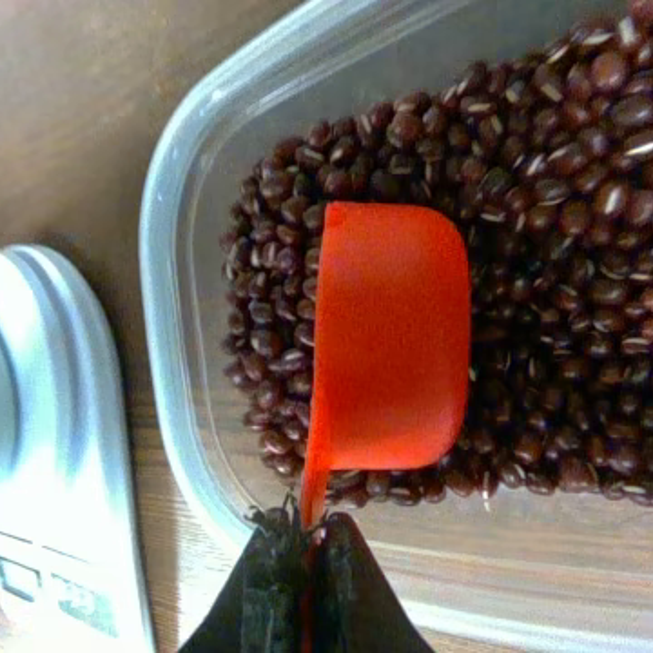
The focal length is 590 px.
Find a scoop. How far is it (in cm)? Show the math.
Location: (392, 296)
Opposite edges: (382, 468), (401, 206)
Span in pixels = sqrt((401 - 382)^2 + (468 - 206)^2) = 263 px
Real span ≈ 5.1 cm
Depth = focal length * real span / span in pixels = 590 * 5.1 / 263 = 11.4 cm
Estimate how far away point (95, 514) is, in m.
0.273
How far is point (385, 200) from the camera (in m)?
0.134
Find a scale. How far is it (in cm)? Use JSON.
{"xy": [58, 525], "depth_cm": 29.6}
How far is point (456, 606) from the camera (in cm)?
18.2
